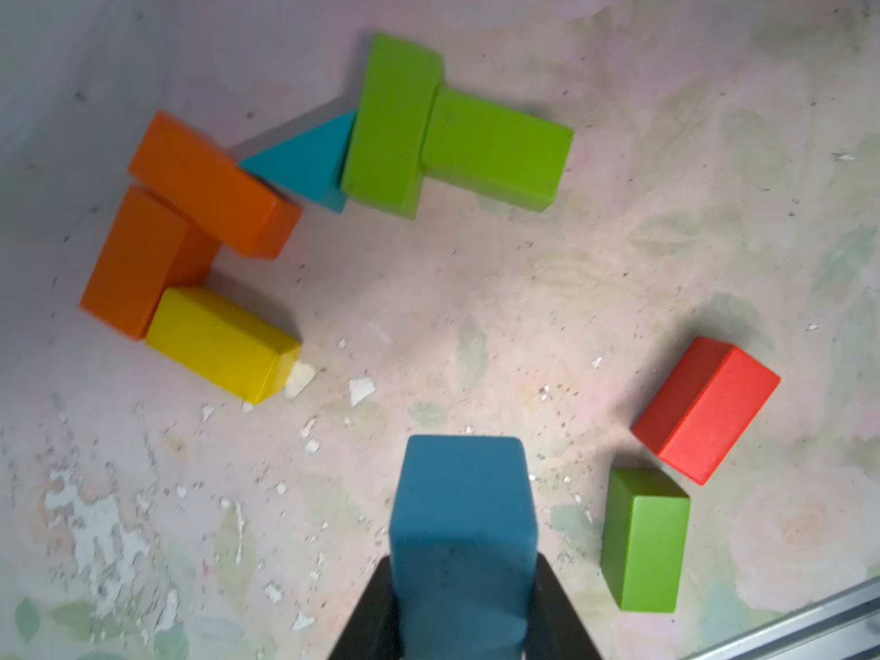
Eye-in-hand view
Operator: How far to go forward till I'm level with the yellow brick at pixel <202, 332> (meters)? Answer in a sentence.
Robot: Along the tool axis, the yellow brick at pixel <202, 332> sits beyond the tool tip by 0.094 m.
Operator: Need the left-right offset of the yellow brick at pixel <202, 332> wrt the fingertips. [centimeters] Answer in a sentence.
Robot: Laterally, the yellow brick at pixel <202, 332> lies away from the gripper tips by 11.8 cm to the left.
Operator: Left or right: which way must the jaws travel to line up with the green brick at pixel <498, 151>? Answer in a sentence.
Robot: In this image, the green brick at pixel <498, 151> sits on the gripper's right.
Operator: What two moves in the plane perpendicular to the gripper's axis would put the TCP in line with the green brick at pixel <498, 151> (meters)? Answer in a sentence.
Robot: It's 0.014 m to the right and 0.078 m up in the gripper's frame.
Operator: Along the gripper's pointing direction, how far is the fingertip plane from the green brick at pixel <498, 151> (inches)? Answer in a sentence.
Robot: The fingertips would draw level with the green brick at pixel <498, 151> after a forward move of 4.5 in.
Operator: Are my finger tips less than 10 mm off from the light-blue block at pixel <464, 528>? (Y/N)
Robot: N
